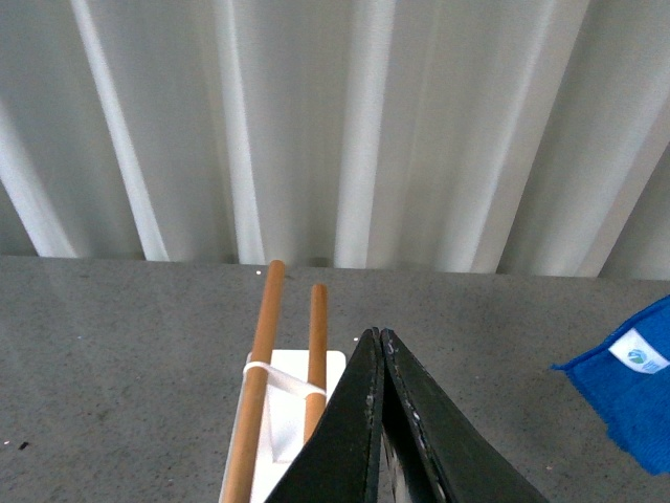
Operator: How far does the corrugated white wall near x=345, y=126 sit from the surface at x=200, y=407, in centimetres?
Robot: 35
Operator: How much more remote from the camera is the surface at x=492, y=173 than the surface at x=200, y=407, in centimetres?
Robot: 11
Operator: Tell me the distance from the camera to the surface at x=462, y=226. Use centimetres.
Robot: 59
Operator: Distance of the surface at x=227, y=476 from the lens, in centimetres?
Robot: 22
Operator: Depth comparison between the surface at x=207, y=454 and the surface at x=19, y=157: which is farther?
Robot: surface at x=19, y=157
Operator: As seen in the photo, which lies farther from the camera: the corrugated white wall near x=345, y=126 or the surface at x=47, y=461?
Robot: corrugated white wall near x=345, y=126
